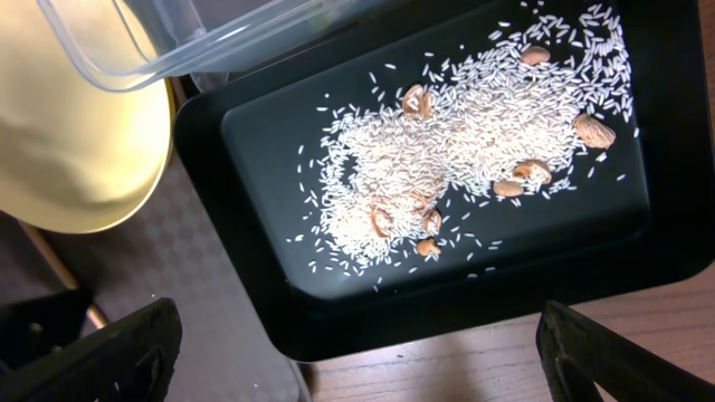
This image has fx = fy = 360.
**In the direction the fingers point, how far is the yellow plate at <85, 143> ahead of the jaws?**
0.182 m

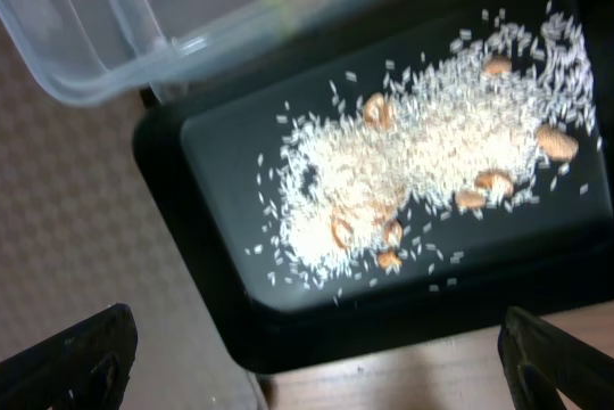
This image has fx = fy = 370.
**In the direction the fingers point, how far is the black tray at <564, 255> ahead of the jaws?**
0.133 m

